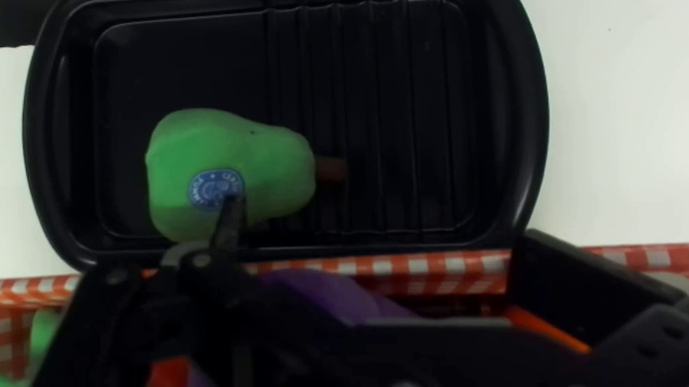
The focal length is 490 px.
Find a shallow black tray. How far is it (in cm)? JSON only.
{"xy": [174, 62], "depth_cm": 27.5}
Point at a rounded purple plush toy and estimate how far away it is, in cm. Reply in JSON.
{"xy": [341, 295], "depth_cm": 14.7}
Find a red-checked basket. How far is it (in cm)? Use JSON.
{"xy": [447, 265], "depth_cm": 14.5}
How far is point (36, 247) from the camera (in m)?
0.28
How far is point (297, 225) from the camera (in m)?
0.25
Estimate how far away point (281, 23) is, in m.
0.27
